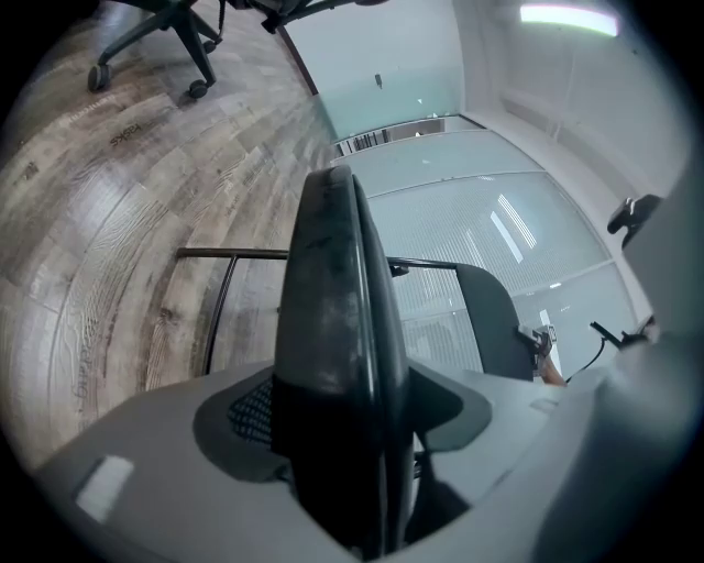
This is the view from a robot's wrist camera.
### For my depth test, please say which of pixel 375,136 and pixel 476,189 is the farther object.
It would be pixel 375,136.

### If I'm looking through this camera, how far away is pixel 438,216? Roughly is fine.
Around 43 inches.

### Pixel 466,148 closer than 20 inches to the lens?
no

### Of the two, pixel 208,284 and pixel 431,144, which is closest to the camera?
Pretty sure it's pixel 208,284.

